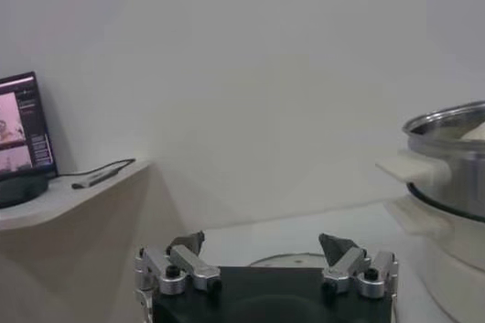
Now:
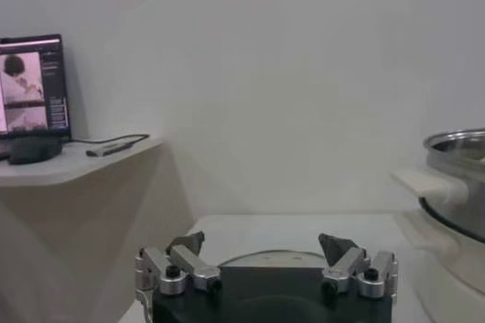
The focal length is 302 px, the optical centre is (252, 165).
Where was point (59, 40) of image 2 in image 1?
[34, 78]
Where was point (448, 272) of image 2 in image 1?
[446, 253]
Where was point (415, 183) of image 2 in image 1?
[399, 169]
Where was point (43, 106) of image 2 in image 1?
[25, 145]
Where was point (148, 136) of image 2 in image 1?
[134, 160]
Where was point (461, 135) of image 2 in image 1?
[439, 116]
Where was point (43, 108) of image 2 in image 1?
[25, 147]
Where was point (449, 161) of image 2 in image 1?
[429, 143]
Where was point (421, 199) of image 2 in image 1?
[409, 184]
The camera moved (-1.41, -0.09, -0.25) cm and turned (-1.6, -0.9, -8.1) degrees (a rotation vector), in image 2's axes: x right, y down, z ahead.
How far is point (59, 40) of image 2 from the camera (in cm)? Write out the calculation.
Same point in image 1: (34, 78)
Lens distortion: small
Corrected for the turn = (34, 78) rotated by (1.6, 0.9, 8.1) degrees = (54, 40)
Shift in x = 54 - 59 = -5 px, too small to triangulate
Estimated depth ~ 73.0 cm
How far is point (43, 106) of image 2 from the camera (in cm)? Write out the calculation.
Same point in image 1: (25, 145)
Lens distortion: small
Corrected for the turn = (25, 145) rotated by (1.6, 0.9, 8.1) degrees = (37, 106)
Shift in x = 37 - 43 = -6 px, too small to triangulate
Estimated depth ~ 75.6 cm
